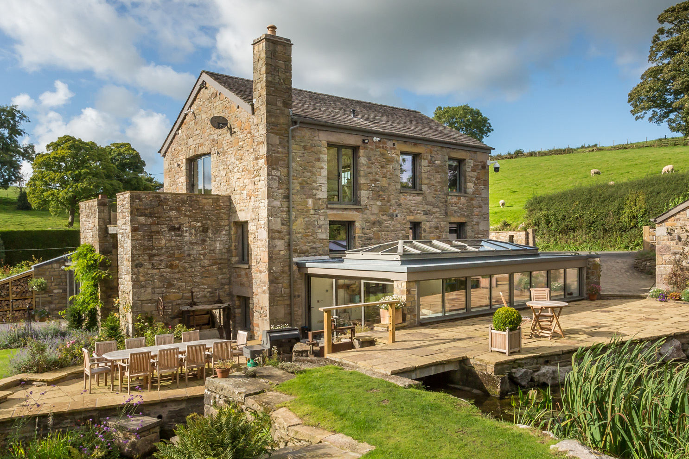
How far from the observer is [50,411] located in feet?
27.1

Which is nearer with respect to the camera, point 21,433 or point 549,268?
point 21,433

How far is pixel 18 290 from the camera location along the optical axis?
1772 cm

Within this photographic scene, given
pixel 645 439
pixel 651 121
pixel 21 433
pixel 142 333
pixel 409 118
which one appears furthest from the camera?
pixel 651 121

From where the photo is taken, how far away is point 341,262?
1262 cm

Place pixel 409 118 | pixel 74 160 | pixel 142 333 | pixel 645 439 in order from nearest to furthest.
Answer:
pixel 645 439, pixel 142 333, pixel 409 118, pixel 74 160

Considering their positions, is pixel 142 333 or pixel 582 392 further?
pixel 142 333

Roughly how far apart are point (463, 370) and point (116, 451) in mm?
6203

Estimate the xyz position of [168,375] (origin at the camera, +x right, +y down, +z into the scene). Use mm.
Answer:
(-3799, 3217, 10594)

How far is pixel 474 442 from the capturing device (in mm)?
5417

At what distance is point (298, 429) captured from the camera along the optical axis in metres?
6.26

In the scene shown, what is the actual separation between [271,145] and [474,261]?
627cm

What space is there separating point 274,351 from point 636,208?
79.0 ft

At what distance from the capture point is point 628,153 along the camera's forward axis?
40.0 meters

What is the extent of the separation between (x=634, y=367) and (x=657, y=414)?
91 centimetres

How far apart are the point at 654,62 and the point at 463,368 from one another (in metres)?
41.4

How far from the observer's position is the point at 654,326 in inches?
460

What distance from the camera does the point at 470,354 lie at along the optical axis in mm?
9390

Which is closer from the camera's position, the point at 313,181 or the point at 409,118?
the point at 313,181

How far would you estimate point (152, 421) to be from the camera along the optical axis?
8.39m

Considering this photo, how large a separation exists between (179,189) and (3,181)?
3612 centimetres

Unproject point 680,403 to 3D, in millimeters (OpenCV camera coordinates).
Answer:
(3984, 2069, 5360)

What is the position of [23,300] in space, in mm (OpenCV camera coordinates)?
(-11357, 2603, 17735)
